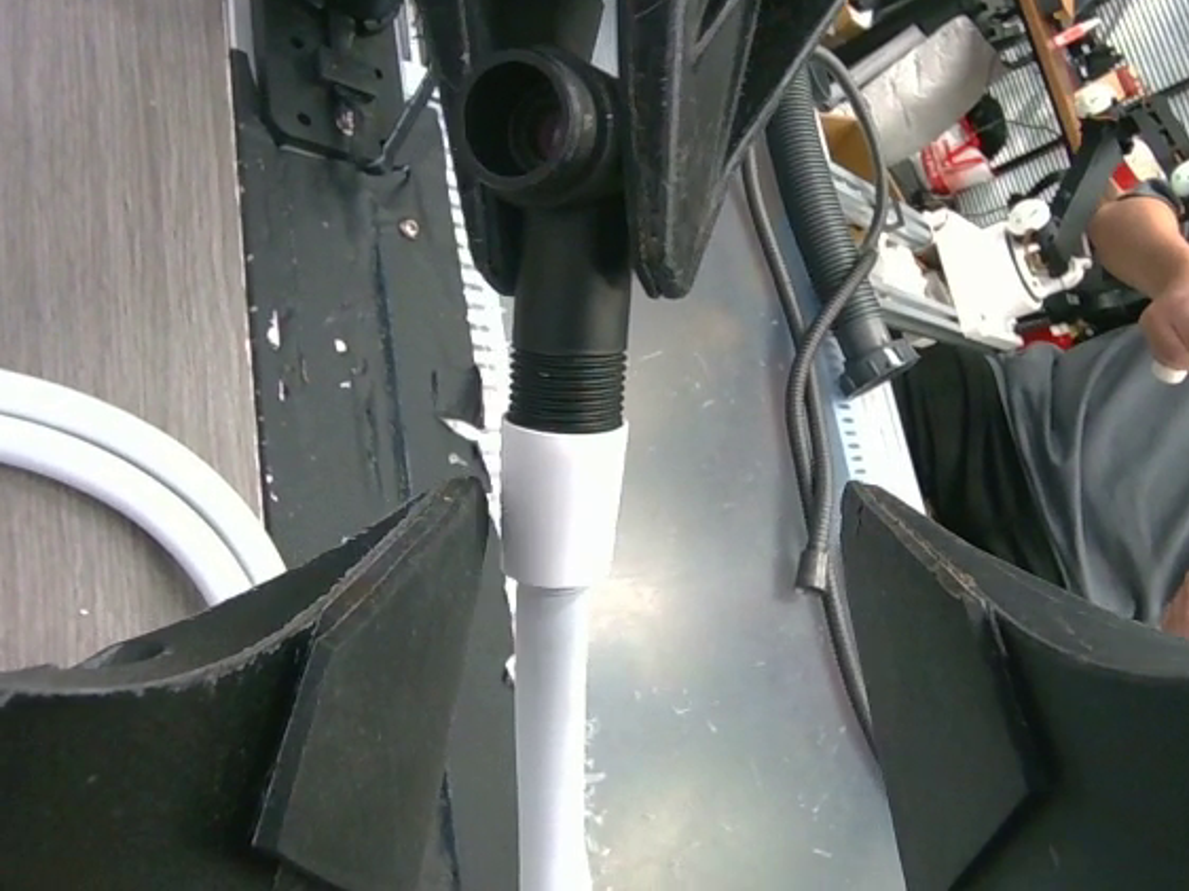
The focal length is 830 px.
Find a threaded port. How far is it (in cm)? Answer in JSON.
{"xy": [561, 392], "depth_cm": 13.5}
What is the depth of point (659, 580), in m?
0.456
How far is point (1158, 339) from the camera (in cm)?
77.5
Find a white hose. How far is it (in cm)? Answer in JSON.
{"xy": [68, 437], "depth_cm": 25.9}
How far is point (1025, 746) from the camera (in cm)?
7.2
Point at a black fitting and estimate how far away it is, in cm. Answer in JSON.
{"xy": [876, 356], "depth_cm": 66.1}
